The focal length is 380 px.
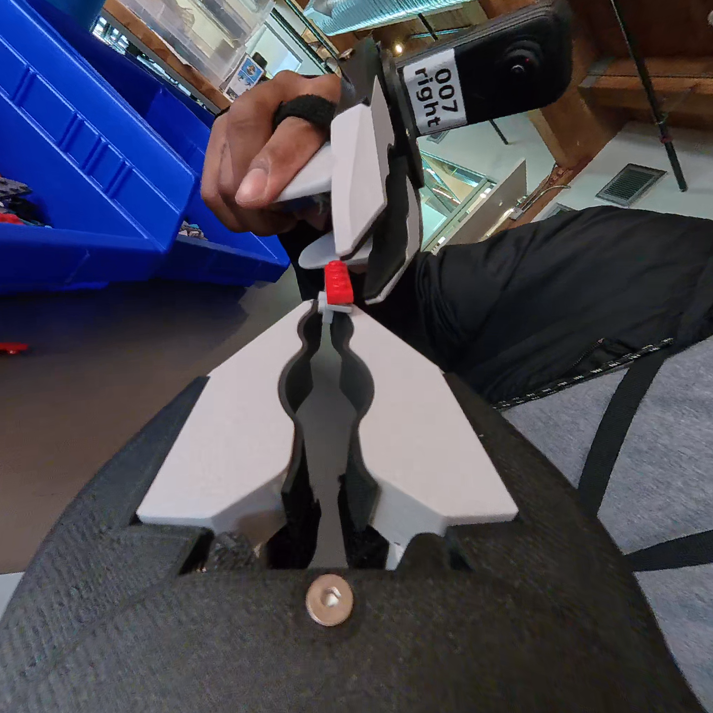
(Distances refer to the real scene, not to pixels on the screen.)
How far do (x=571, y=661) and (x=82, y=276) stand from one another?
24.2 cm

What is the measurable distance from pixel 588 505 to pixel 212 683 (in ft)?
0.993

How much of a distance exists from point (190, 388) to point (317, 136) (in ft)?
0.450

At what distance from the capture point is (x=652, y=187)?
363.2 centimetres

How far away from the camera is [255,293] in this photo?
0.466 meters

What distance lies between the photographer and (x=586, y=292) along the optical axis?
355mm

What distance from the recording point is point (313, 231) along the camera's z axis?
0.282m

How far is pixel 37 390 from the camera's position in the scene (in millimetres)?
168

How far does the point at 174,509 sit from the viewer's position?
0.210 ft

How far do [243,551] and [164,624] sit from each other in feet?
0.044

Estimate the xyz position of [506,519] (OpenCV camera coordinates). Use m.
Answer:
(0.024, 0.027, 0.067)

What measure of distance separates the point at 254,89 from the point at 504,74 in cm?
13.0

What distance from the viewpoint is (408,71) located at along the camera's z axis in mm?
213

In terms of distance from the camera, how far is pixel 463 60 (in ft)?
0.652

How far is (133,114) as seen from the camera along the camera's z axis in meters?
0.231

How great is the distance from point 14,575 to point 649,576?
313 mm

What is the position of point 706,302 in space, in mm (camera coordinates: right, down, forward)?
(257, -42, 306)

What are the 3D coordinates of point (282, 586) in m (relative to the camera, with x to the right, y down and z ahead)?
(-0.011, 0.031, 0.052)
